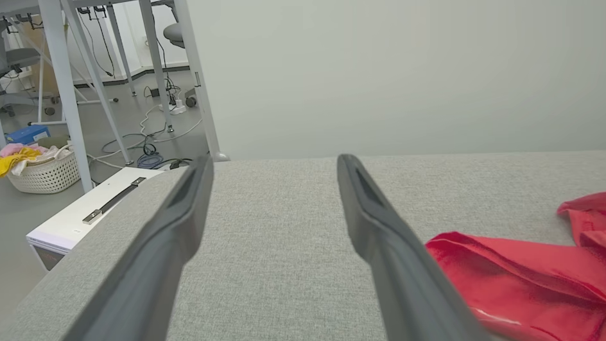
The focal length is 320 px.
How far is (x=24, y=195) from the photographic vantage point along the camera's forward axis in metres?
1.167

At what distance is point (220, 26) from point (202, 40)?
5.2 centimetres

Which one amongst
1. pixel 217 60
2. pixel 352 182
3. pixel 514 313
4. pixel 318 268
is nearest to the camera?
pixel 352 182

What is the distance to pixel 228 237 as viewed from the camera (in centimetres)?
34.0

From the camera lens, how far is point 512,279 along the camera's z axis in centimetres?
25.1

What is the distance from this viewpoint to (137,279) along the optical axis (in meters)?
0.065

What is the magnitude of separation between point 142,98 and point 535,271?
8.760 feet

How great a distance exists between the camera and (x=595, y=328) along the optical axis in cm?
22.2

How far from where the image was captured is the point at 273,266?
0.995ft

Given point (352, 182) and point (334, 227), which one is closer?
point (352, 182)

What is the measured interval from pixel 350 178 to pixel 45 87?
99.90 inches

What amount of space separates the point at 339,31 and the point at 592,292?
1.701 ft

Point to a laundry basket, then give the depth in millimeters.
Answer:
[37, 170], 1026 millimeters

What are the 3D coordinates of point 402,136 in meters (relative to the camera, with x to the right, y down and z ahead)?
(0.208, -0.073, 0.692)

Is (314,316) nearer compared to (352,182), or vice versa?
(352,182)

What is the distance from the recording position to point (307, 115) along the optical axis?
0.695 metres

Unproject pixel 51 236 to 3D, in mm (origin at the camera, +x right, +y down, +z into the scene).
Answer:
(-592, 159, 676)

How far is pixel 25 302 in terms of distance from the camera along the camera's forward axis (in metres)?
0.302
